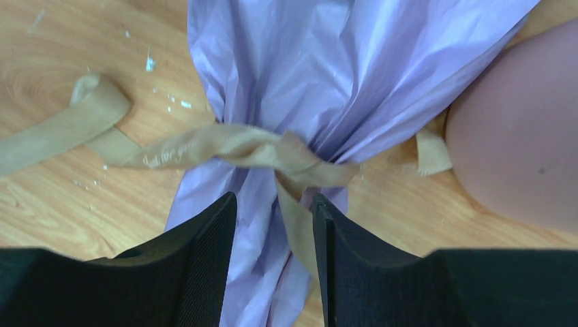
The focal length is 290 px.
Should the jaws be shifted right to match up with the tan ribbon near (249, 146)? True or false?
False
Sideways adjustment for the lilac paper near (338, 71)?
Right 3.5 cm
How far forward must the end effector still travel before its fingertips draw even with the tan ribbon near (249, 146)?
2.8 cm
